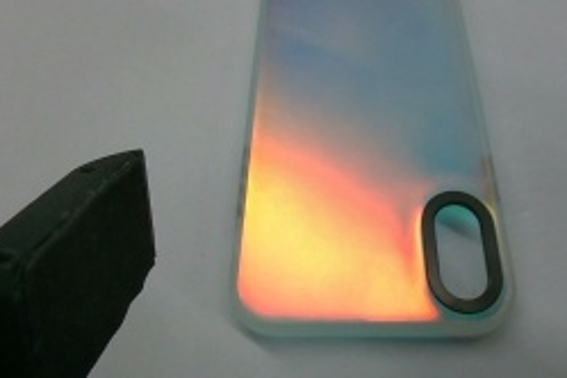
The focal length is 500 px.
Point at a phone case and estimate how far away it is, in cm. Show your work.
Location: (358, 94)
Edge pixels: (247, 143), (488, 143)
Apparent size = 488 - 247 = 241 px
Real size ≈ 7.8 cm
Depth = focal length · real size / apparent size = 500 · 7.8 / 241 = 16.2 cm
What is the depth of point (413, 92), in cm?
17.2
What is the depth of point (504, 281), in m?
0.134
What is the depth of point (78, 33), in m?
0.194
